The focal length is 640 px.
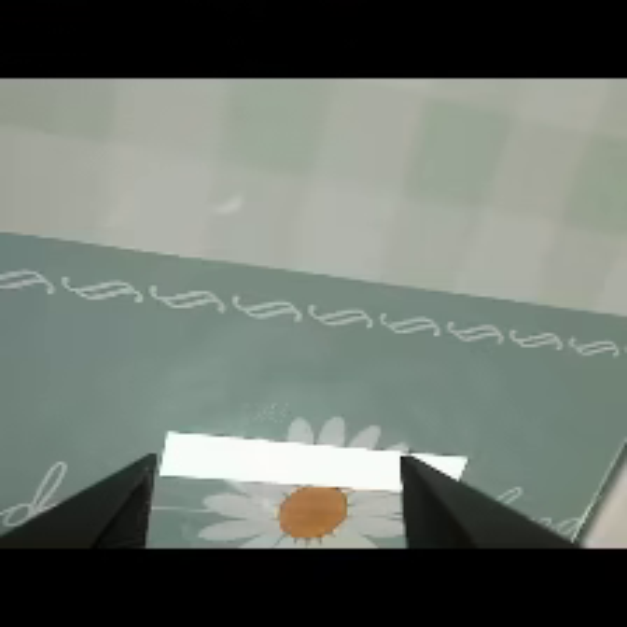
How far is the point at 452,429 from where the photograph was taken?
1.141 feet

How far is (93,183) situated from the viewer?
0.827ft

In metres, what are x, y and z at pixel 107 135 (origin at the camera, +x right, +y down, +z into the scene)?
(-0.063, -0.082, 0.245)

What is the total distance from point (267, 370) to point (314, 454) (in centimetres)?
5.9

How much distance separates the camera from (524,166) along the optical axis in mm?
289

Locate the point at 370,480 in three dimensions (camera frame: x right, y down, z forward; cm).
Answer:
(5.4, 7.2, 35.2)

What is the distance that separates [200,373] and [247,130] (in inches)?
4.37

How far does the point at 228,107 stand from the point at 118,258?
2.97 inches

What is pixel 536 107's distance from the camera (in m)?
0.278

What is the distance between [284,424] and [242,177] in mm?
125

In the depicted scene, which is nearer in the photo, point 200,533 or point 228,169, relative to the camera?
point 228,169

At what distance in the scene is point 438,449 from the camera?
35.2 centimetres

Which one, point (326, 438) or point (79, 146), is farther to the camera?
point (326, 438)

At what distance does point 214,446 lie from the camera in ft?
1.052

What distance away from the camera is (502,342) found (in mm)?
330

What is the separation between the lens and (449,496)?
0.160 meters

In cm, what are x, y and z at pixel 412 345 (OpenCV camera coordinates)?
(7.0, -0.2, 31.8)

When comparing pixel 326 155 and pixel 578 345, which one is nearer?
pixel 326 155

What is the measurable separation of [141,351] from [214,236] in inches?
2.43

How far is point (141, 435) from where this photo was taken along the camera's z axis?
0.308 meters

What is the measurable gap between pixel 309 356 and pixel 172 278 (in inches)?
3.03
